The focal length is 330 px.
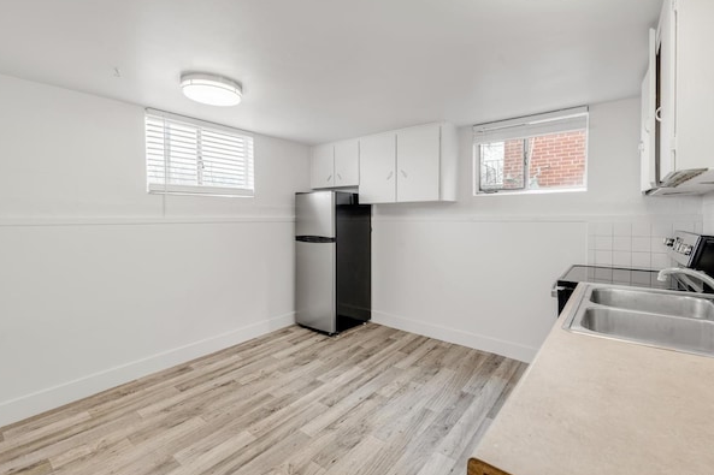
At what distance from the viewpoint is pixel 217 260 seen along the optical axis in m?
3.26

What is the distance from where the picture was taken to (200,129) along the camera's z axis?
3.13 m

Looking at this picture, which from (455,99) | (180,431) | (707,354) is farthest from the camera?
(455,99)

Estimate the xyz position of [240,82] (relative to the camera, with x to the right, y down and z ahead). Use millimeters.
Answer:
(-782, -1045, 2220)

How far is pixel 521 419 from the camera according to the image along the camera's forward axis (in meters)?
0.65

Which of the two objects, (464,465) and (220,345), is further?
(220,345)

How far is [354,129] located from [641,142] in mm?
2333

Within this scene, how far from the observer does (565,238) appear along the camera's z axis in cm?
269

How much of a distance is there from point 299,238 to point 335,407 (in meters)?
2.05

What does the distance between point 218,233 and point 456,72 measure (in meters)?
2.55

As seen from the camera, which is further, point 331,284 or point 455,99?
point 331,284

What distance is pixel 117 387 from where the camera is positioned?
2587mm

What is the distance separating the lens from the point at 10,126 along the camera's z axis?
7.15 ft

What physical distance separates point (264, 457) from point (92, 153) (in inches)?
96.9

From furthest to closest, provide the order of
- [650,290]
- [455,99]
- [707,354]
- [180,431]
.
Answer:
[455,99] → [180,431] → [650,290] → [707,354]

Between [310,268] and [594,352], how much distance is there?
306 cm

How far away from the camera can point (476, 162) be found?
3186 mm

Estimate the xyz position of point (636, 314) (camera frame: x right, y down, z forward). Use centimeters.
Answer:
(120, 33, 136)

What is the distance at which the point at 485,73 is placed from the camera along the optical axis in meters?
2.05

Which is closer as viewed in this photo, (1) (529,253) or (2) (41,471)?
(2) (41,471)

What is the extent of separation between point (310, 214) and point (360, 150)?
913 mm

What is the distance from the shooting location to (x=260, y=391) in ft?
8.18

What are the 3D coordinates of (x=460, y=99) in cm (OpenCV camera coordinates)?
(80, -107, 249)
